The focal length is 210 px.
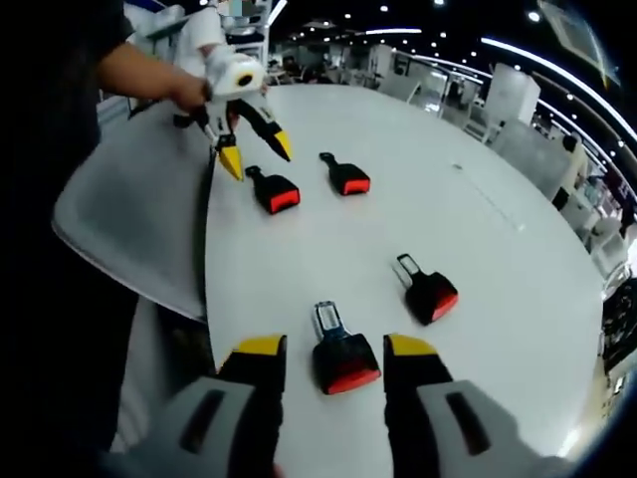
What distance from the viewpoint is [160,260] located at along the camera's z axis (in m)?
0.17

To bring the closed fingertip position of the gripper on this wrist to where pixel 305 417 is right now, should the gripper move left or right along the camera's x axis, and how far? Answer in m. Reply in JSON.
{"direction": "left", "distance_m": 0.021}

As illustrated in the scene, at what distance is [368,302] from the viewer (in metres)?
0.21

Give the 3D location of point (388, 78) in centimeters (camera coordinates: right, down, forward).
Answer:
(54.4, -143.8, 134.7)

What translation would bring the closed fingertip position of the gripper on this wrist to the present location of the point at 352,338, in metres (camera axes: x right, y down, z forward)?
(0.019, 0.017, 0.038)

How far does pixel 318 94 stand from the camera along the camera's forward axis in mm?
1010

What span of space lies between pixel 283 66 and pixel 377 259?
217.02 inches

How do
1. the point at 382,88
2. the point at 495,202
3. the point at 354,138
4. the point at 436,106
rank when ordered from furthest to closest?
the point at 436,106
the point at 382,88
the point at 354,138
the point at 495,202

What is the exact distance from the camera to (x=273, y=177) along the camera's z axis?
0.31 metres

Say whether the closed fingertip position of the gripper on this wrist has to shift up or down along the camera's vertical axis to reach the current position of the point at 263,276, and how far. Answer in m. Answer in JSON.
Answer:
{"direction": "up", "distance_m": 0.027}

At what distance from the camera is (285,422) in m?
0.13

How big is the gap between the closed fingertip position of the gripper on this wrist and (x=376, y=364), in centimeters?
5.5

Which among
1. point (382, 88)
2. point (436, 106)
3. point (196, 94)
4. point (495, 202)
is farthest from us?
point (436, 106)

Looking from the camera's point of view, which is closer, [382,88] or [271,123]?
[271,123]

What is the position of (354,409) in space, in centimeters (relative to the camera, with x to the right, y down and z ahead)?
(2.5, 14.2, 13.8)

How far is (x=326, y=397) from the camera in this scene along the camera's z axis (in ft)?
0.48

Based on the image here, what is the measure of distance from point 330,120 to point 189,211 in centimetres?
53.3

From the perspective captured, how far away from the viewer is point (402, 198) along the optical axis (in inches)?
13.22

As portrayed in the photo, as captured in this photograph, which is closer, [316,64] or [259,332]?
[259,332]

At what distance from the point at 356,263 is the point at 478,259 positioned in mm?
195

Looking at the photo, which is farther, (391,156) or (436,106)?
(436,106)

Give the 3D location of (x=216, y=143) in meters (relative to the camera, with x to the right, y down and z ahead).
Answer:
(-0.141, -0.129, 0.224)

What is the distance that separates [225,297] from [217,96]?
254 millimetres

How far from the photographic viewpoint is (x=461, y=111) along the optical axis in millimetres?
3310

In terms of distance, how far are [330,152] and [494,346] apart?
0.46 m

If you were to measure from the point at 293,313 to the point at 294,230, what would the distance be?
11.2 cm

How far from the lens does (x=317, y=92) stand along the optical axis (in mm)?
1067
